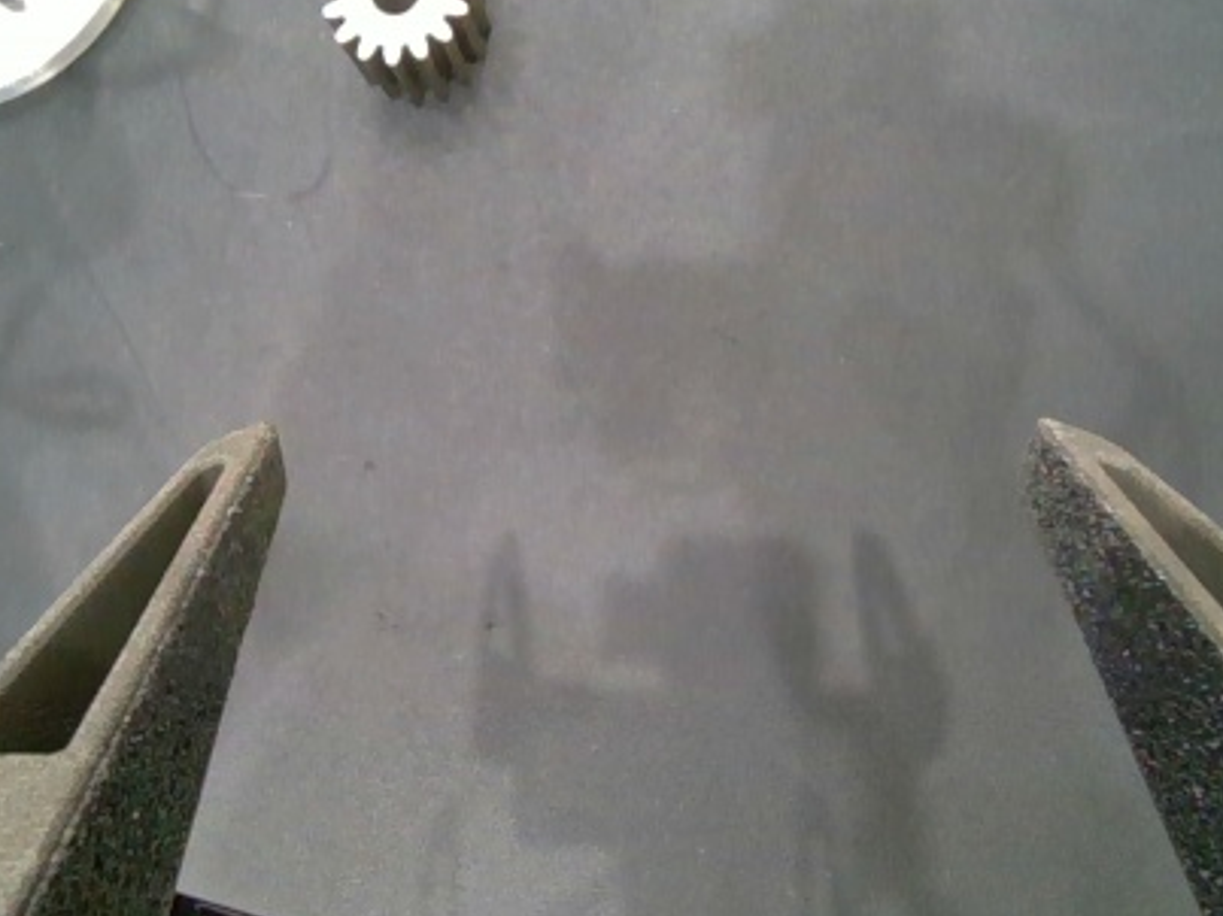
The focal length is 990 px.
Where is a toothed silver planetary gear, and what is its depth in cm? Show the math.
Position in the image: (405, 10)
Opposite edges: (335, 27), (490, 27)
Size in pixels = 490 − 335 = 155 px
Real size ≈ 4.3 cm
Distance from the camera = focal length × real size ÷ size in pixels = 990 × 4.3 ÷ 155 = 27.5 cm
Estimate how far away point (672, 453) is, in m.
0.280
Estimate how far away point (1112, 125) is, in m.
0.265
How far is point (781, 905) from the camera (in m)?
0.273
